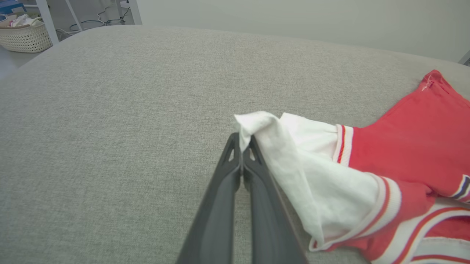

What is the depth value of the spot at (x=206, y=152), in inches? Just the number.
6.9
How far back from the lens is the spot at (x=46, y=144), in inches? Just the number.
6.6
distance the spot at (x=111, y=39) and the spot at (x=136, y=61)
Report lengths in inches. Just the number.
4.9
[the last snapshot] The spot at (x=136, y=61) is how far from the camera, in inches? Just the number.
10.6
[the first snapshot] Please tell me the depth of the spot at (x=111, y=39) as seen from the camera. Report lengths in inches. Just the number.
13.1
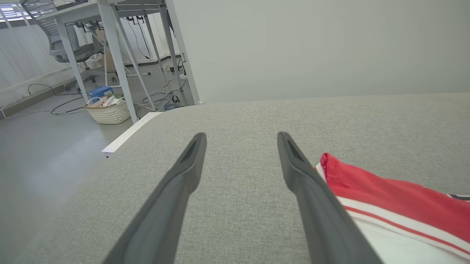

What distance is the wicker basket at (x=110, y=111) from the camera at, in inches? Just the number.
50.4
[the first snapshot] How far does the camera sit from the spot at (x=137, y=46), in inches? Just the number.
12.1
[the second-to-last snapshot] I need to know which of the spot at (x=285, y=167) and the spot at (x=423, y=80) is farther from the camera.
spot at (x=423, y=80)
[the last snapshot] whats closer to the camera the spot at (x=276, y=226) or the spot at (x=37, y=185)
spot at (x=276, y=226)
